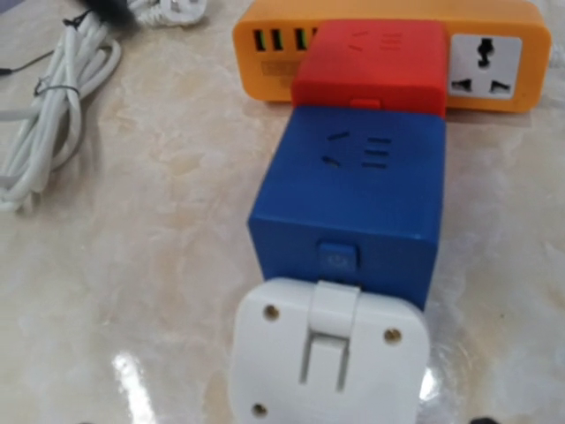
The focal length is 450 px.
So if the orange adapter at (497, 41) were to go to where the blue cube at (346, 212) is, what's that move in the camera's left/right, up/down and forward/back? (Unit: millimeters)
82 mm left, 80 mm down, 57 mm back
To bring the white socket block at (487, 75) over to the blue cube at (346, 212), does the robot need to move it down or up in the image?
Down
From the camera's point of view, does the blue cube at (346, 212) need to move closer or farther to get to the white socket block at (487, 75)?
Farther
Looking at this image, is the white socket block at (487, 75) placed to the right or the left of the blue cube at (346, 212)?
Right
